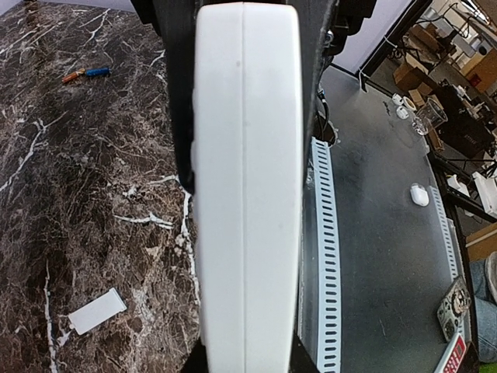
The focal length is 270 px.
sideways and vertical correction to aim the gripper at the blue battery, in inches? left 9.8 in and up 4.5 in
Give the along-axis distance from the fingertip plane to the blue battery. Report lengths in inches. 13.9 in
